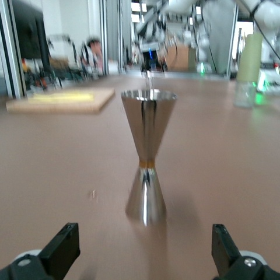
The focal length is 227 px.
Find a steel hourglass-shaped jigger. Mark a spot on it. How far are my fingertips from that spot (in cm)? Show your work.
Where the fingertips would meet: pixel (146, 228), depth ≈ 16.4 cm
Steel hourglass-shaped jigger: pixel (147, 158), depth ≈ 20.0 cm
Ahead = object depth - fingertip depth = 20.0 - 16.4 = 3.6 cm
Right of the fingertips ≈ -0.1 cm
Down from the fingertips ≈ -4.8 cm
Total distance = √(ahead² + right² + down²) = √(3.6² + (-0.1)² + (-4.8)²) = 6.0 cm
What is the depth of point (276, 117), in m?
0.645
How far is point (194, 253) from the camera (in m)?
0.176
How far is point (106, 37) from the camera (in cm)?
178.9
